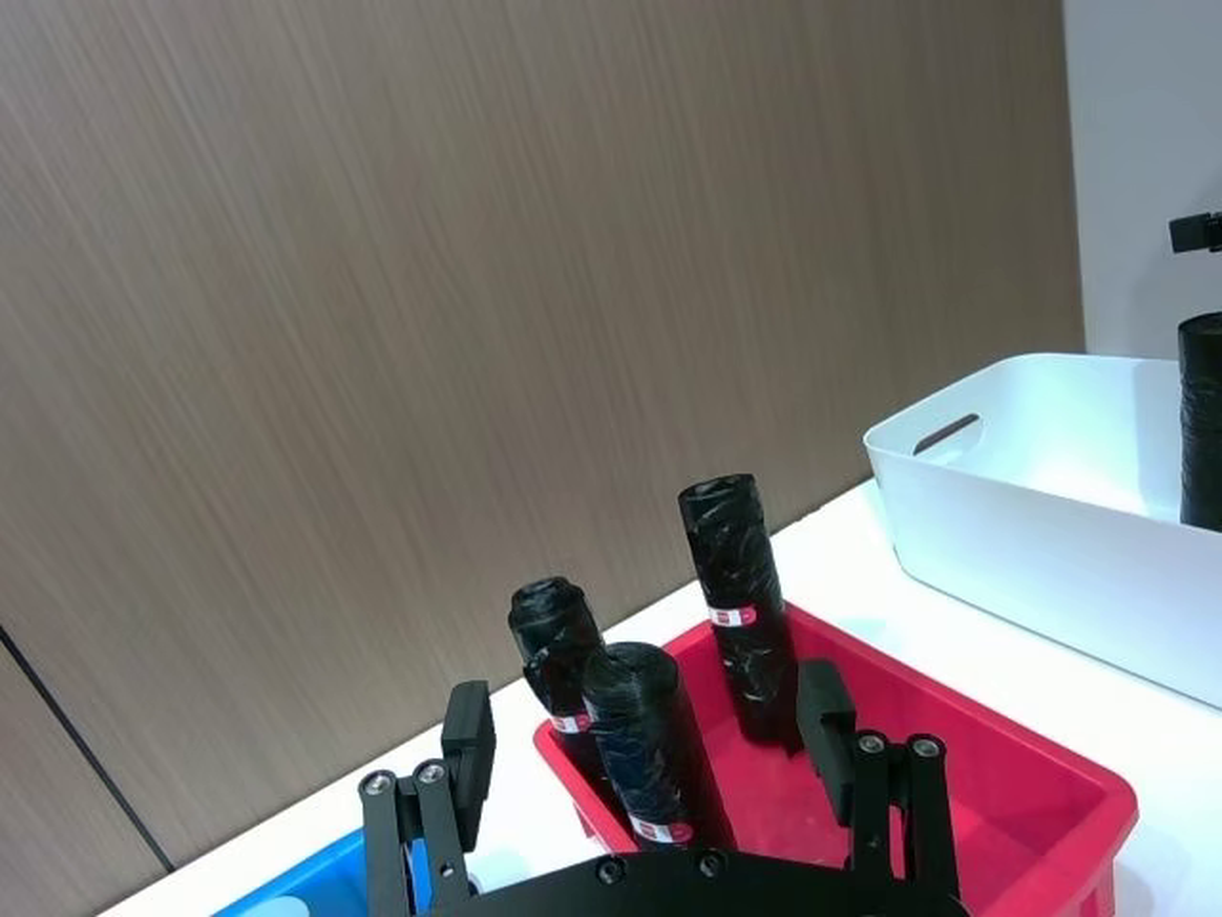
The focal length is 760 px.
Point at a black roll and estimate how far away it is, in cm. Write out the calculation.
Location: (655, 759)
Edge pixels: (606, 767), (699, 737)
Span in pixels = √((699 − 606)² + (767 − 737)²) = 98 px
Physical span ≈ 4.0 cm
Distance = focal length × physical span / span in pixels = 760 × 4.0 / 98 = 31.0 cm
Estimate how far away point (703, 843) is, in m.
0.313
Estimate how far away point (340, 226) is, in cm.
49.2
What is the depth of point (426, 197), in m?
0.512
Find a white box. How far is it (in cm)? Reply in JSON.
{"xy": [1033, 511], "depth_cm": 43.1}
